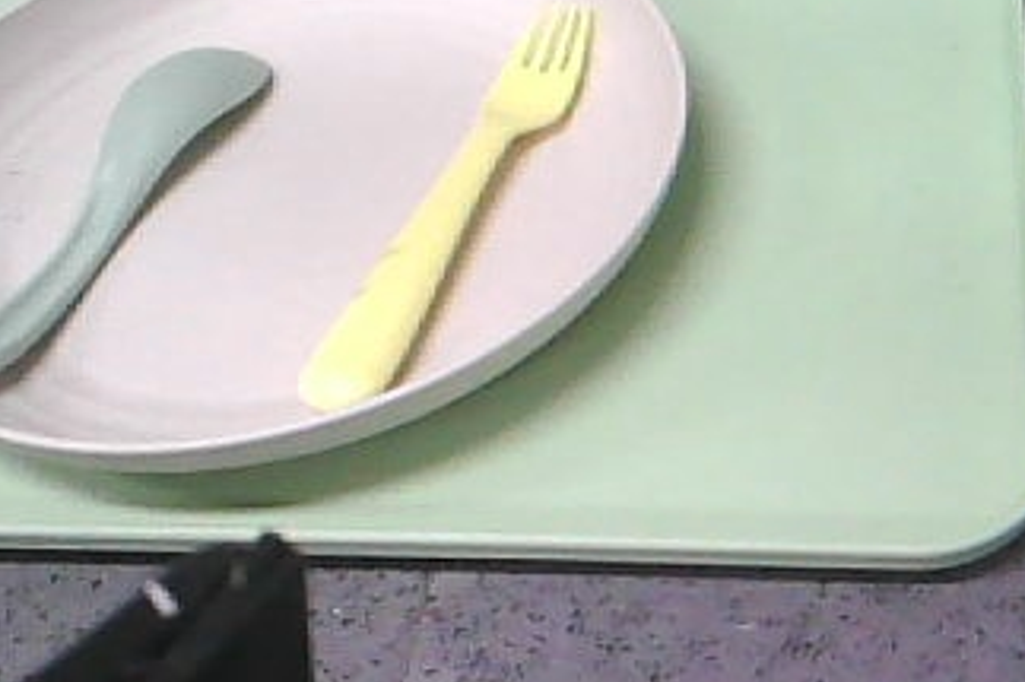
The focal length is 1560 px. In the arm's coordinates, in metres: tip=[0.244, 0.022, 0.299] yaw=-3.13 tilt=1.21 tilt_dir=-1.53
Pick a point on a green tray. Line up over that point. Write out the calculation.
Green tray: pixel (813, 372)
Where the gripper would land: below the picture
Error right in the picture ≈ -0.005 m
Error up in the picture ≈ 0.199 m
Picture right, in the arm's axes = (cos(yaw), sin(yaw)) = (cos(-3.13), sin(-3.13)) = (-1.000, -0.012)
Picture up, in the arm's axes = (-sin(yaw), cos(yaw)) = (0.012, -1.000)
Move = error right * picture right + error up * picture up = -0.005 * (-1.000, -0.012) + 0.199 * (0.012, -1.000) = (0.007, -0.199) m
Target = tip + move = (0.244, 0.022) + (0.007, -0.199) = (0.251, -0.177) m
Distance to move = sqrt(0.007^2 + (-0.199)^2) = 0.199 m
Lined up before the move (within 0.02 m)? 0.199 >= 0.02, so no
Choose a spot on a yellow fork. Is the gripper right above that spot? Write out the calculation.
Yellow fork: pixel (534, 93)
Where the gripper would land: below the picture
Error right in the picture ≈ -0.083 m
Error up in the picture ≈ 0.308 m
Picture right, in the arm's axes = (cos(yaw), sin(yaw)) = (cos(-3.13), sin(-3.13)) = (-1.000, -0.012)
Picture up, in the arm's axes = (-sin(yaw), cos(yaw)) = (0.012, -1.000)
Move = error right * picture right + error up * picture up = -0.083 * (-1.000, -0.012) + 0.308 * (0.012, -1.000) = (0.087, -0.307) m
Target = tip + move = (0.244, 0.022) + (0.087, -0.307) = (0.331, -0.285) m
Distance to move = sqrt(0.087^2 + (-0.307)^2) = 0.319 m
Lined up (within 0.02 m)? 0.319 >= 0.02, so no
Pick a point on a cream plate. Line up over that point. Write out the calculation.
Cream plate: pixel (385, 14)
Where the gripper would land: below the picture
Error right in the picture ≈ -0.135 m
Error up in the picture ≈ 0.353 m
Picture right, in the arm's axes = (cos(yaw), sin(yaw)) = (cos(-3.13), sin(-3.13)) = (-1.000, -0.012)
Picture up, in the arm's axes = (-sin(yaw), cos(yaw)) = (0.012, -1.000)
Move = error right * picture right + error up * picture up = -0.135 * (-1.000, -0.012) + 0.353 * (0.012, -1.000) = (0.139, -0.351) m
Target = tip + move = (0.244, 0.022) + (0.139, -0.351) = (0.383, -0.329) m
Distance to move = sqrt(0.139^2 + (-0.351)^2) = 0.378 m
Lined up before the move (within 0.02 m)? 0.378 >= 0.02, so no
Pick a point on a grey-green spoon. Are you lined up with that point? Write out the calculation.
Grey-green spoon: pixel (179, 96)
Where the gripper would land: below the picture
Error right in the picture ≈ -0.185 m
Error up in the picture ≈ 0.302 m
Picture right, in the arm's axes = (cos(yaw), sin(yaw)) = (cos(-3.13), sin(-3.13)) = (-1.000, -0.012)
Picture up, in the arm's axes = (-sin(yaw), cos(yaw)) = (0.012, -1.000)
Move = error right * picture right + error up * picture up = -0.185 * (-1.000, -0.012) + 0.302 * (0.012, -1.000) = (0.189, -0.300) m
Target = tip + move = (0.244, 0.022) + (0.189, -0.300) = (0.433, -0.278) m
Distance to move = sqrt(0.189^2 + (-0.300)^2) = 0.355 m
Lined up (within 0.02 m)? 0.355 >= 0.02, so no
